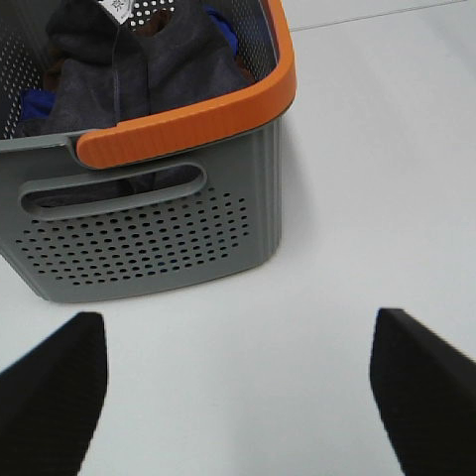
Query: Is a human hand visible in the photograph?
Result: No, no human hand is visible in the photograph.
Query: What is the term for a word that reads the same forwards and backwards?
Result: A palindrome
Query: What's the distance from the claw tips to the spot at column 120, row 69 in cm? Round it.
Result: My estimate: 43 cm.
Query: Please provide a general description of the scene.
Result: A grey perforated basket with an orange section on its rim stands on a plain white surface. It holds dark fabric, along with some blue and brown material. Two dark, rounded gripper tips are visible at the bottom of the view.
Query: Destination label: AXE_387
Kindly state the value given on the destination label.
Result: The value given on the destination label is AXE_387.
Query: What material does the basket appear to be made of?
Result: The basket appears to be made of plastic.
